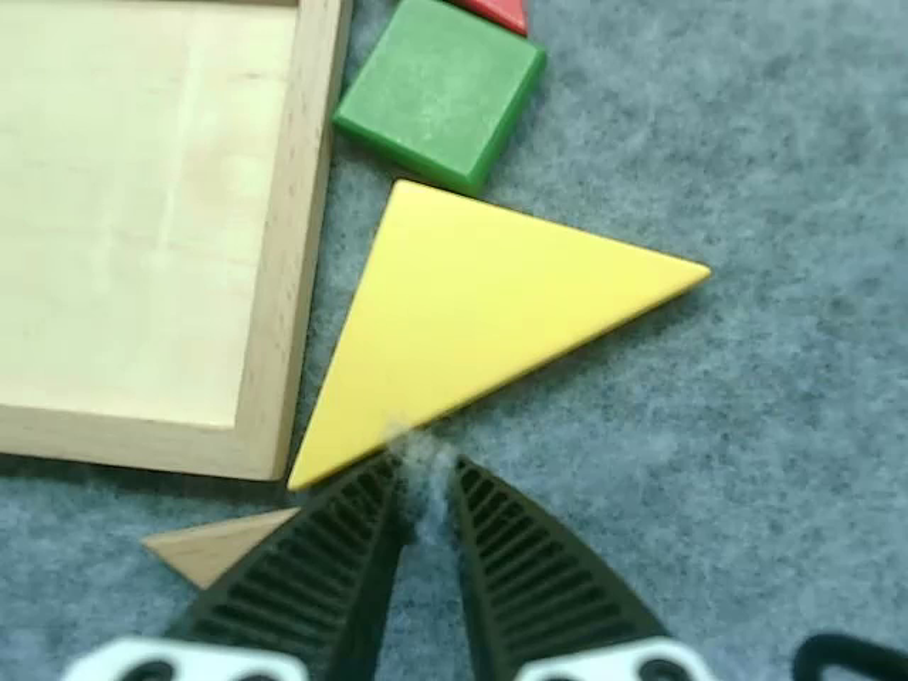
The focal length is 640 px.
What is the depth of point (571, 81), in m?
0.147
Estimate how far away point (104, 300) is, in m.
0.142
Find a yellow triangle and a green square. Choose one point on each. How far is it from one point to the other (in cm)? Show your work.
Yellow triangle: at (468, 319), depth ~ 13.0 cm
Green square: at (441, 92), depth ~ 13.8 cm
Gap across the image ~ 4.9 cm
Depth gap = 13.8 - 13.0 = 0.8 cm
Distance = sqrt(gap across the image**2 + depth gap**2) = sqrt(4.9**2 + 0.8**2) = 5.0 cm
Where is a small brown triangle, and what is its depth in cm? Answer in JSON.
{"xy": [220, 545], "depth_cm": 12.7}
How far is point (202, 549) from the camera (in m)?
0.127
